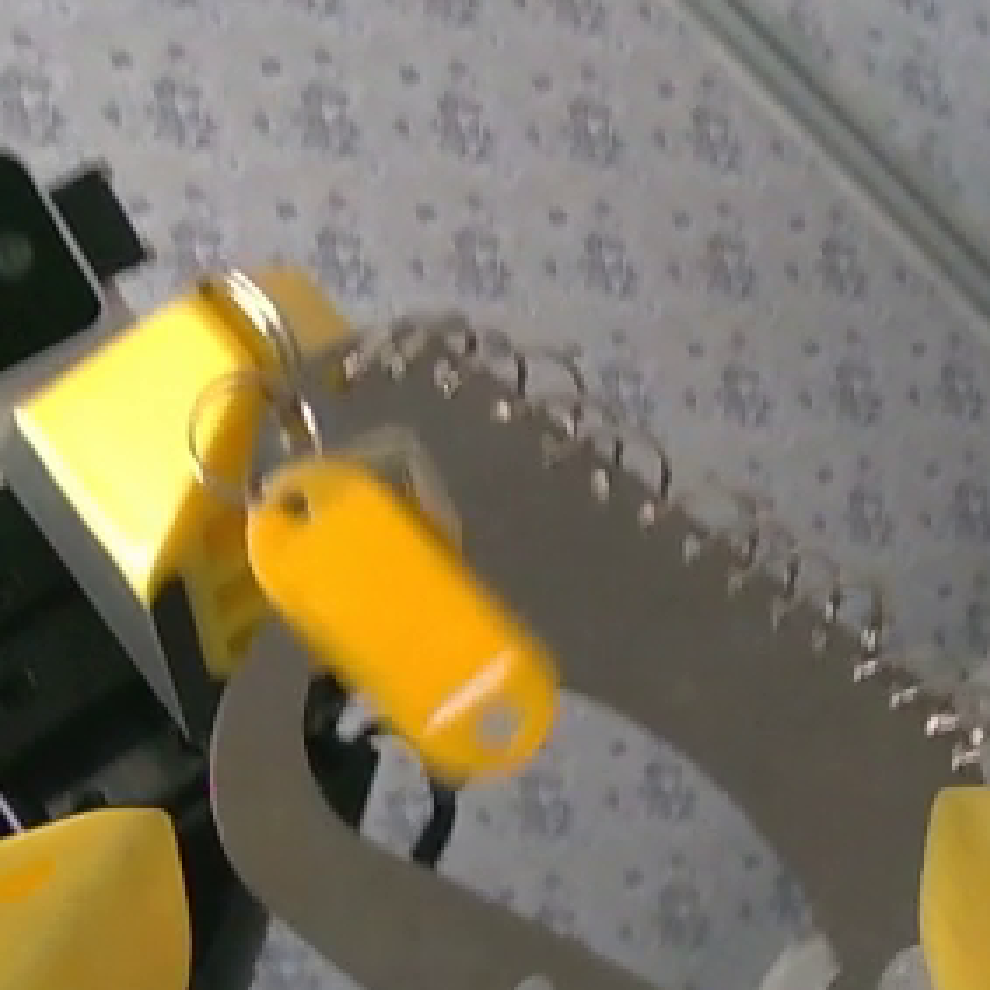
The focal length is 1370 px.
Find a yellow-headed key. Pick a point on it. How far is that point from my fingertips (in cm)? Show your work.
Where the fingertips would meet: at (551, 861), depth ~ 9.3 cm
Yellow-headed key: at (348, 561), depth ~ 17.7 cm
Ahead = object depth - fingertip depth = 17.7 - 9.3 = 8.4 cm
Right of the fingertips ~ -2.5 cm
Down from the fingertips ~ -0.7 cm
Total distance = sqrt(ahead**2 + right**2 + down**2) = sqrt(8.4**2 + (-2.5)**2 + (-0.7)**2) = 8.8 cm
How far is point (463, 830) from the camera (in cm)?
85.9
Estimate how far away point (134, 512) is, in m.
0.187
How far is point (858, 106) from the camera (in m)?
0.926
